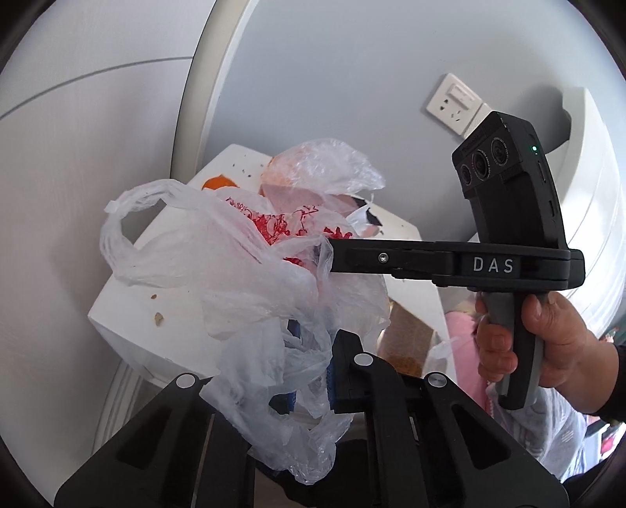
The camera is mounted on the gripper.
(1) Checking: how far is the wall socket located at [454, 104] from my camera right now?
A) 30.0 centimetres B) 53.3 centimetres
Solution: A
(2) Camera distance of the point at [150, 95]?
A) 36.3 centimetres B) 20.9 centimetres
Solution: B
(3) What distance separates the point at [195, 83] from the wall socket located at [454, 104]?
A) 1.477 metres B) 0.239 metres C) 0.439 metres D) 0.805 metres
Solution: C
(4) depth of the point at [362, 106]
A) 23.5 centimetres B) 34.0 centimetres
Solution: B
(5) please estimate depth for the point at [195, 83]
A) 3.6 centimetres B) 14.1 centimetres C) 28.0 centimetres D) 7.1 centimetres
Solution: C
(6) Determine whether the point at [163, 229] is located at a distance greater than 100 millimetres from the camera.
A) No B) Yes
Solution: B
